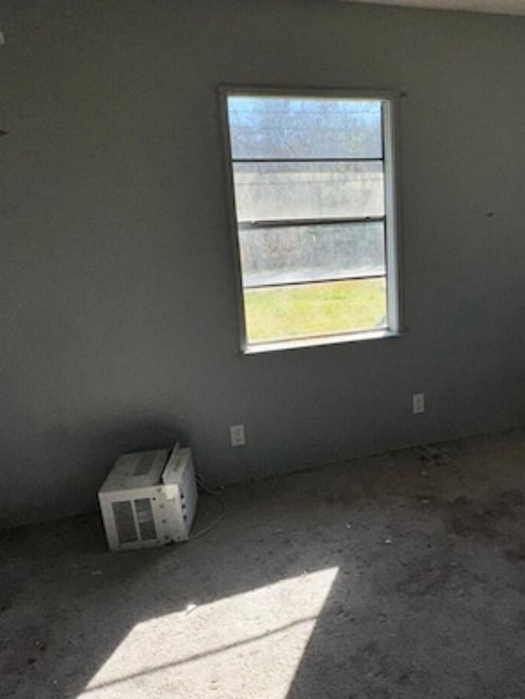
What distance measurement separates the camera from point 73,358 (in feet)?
10.4

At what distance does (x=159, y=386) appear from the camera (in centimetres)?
328

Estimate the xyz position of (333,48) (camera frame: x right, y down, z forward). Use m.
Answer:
(0.39, -1.55, 3.10)

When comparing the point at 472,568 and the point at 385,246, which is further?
the point at 385,246

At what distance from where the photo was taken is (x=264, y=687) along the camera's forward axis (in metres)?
2.00

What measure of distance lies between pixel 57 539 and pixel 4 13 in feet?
7.69

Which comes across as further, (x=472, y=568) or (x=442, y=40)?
(x=442, y=40)

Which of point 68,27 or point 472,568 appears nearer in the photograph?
point 472,568

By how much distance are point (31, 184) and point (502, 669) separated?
2771 mm

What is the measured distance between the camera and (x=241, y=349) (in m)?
3.31

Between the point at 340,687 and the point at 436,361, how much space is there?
2.09m

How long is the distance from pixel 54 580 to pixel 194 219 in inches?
68.6

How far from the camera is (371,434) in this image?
358 centimetres

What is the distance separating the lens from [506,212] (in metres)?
3.47

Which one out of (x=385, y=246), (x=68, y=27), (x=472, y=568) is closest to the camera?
(x=472, y=568)

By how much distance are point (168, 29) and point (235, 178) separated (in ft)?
2.37

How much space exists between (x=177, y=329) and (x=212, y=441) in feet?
2.10

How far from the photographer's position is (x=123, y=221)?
10.1 feet

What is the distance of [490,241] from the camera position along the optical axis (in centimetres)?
349

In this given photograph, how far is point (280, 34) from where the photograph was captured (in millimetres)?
3040

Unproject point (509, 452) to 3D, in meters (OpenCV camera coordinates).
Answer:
(1.50, 0.62, 3.45)

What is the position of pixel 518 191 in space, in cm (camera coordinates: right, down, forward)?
(156, -96, 346)

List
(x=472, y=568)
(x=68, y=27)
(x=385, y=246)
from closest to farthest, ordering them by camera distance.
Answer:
(x=472, y=568) → (x=68, y=27) → (x=385, y=246)
